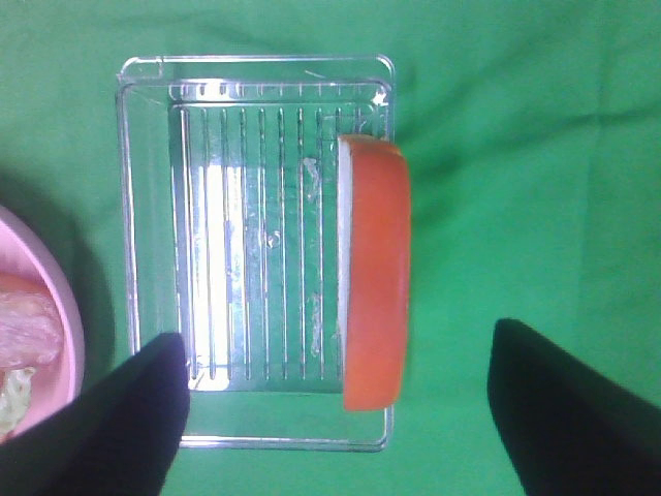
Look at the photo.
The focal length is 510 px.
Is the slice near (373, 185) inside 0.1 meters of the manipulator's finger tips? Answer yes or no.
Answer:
yes
